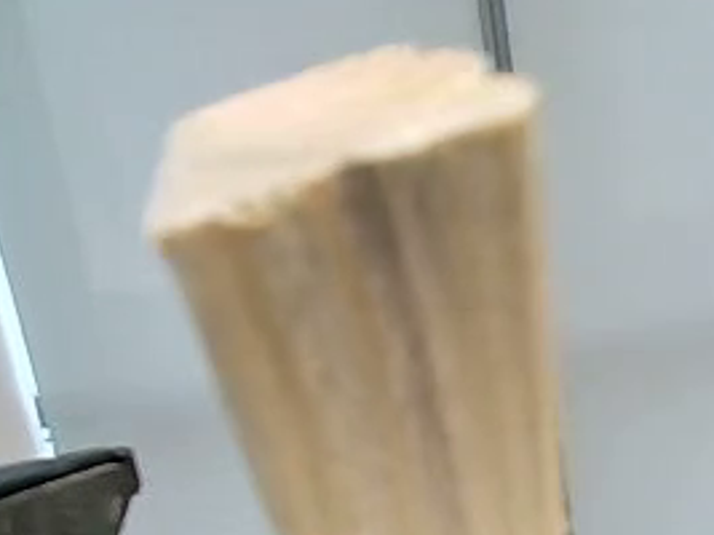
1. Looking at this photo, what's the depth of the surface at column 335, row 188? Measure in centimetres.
Close to 7.1 centimetres.
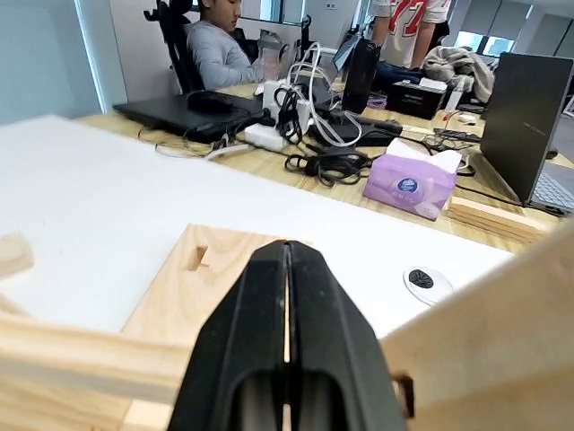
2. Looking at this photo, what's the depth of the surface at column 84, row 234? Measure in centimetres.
Close to 29.3 centimetres.
